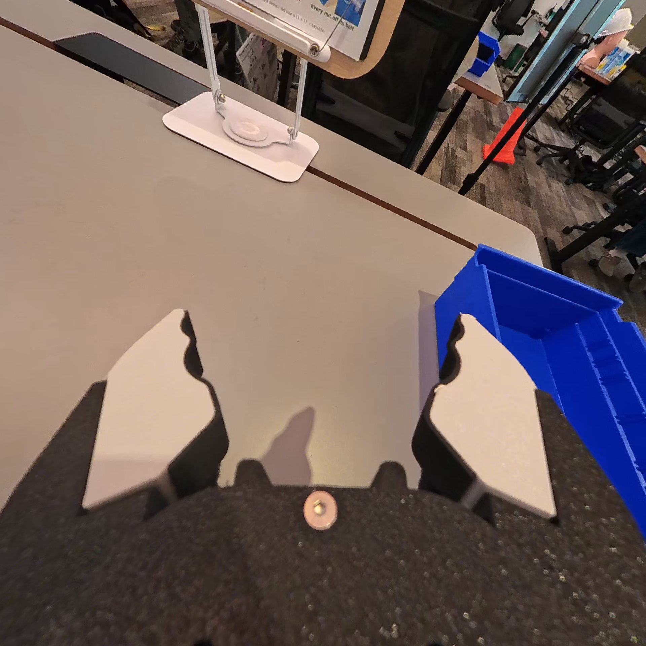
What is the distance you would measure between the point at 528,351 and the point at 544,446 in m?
0.411

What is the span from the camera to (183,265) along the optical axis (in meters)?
0.303

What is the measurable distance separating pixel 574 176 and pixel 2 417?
4.691 metres

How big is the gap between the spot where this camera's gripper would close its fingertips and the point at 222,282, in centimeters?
20.3

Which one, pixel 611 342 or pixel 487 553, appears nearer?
pixel 487 553

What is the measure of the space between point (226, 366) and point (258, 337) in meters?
0.045

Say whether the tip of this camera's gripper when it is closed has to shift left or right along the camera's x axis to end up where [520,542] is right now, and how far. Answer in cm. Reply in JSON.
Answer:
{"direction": "right", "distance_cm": 3.6}

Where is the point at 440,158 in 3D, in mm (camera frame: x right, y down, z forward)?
(1071, -1496, 2468)

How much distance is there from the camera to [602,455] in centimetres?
30.6

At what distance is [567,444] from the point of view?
0.065 m

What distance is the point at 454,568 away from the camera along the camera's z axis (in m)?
0.043

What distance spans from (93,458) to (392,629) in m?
0.066

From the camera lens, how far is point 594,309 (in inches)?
14.07

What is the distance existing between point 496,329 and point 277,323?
216 millimetres

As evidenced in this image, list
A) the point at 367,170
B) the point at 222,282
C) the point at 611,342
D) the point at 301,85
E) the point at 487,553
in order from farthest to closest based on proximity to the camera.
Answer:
1. the point at 367,170
2. the point at 301,85
3. the point at 611,342
4. the point at 222,282
5. the point at 487,553

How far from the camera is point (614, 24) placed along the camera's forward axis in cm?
246.4

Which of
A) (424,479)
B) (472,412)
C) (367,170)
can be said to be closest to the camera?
(472,412)

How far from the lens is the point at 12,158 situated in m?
0.308

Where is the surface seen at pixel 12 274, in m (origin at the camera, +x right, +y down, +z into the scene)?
(-0.282, -0.044, 0.247)

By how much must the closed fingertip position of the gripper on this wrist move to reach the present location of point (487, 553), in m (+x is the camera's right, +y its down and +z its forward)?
(0.027, 0.047, -0.099)

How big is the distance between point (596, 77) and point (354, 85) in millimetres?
3371

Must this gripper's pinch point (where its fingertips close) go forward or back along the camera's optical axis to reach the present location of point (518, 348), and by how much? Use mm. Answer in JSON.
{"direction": "forward", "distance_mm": 249}

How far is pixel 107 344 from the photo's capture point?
241mm

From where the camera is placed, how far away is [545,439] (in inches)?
2.60

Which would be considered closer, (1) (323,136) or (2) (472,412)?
(2) (472,412)

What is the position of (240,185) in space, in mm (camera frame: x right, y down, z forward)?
(-122, -202, 398)

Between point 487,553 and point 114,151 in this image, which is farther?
point 114,151
